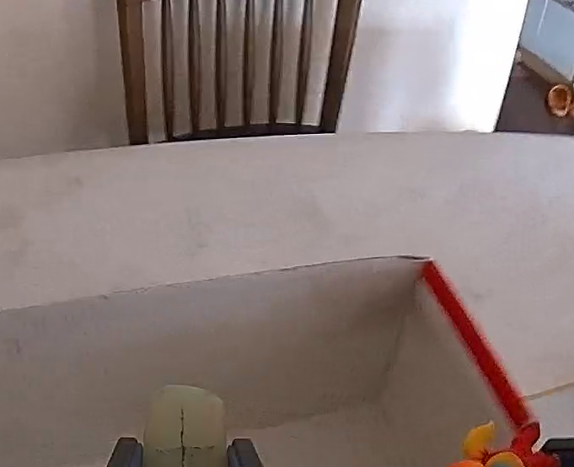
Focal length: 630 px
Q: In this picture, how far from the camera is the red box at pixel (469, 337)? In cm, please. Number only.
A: 25.2
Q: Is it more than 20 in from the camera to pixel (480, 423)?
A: no
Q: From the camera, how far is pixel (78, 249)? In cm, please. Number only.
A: 41.5
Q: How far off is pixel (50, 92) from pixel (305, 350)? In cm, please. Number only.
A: 97.3
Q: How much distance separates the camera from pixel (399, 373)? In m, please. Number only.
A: 0.314
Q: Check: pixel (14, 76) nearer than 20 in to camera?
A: no
